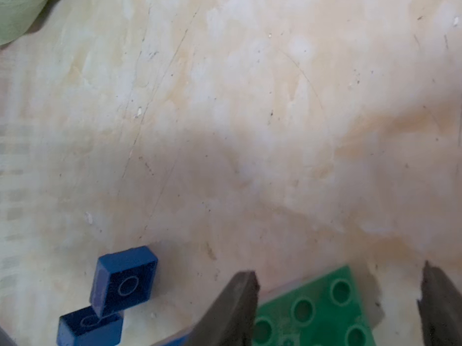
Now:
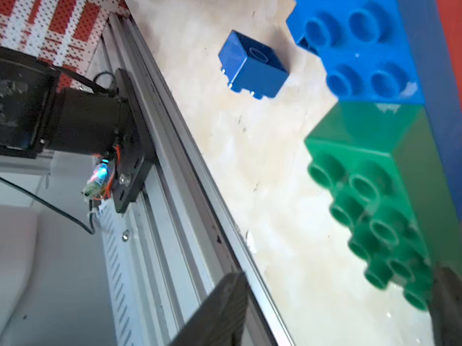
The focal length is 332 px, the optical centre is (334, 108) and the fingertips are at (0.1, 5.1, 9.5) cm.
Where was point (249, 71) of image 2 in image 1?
[82, 344]
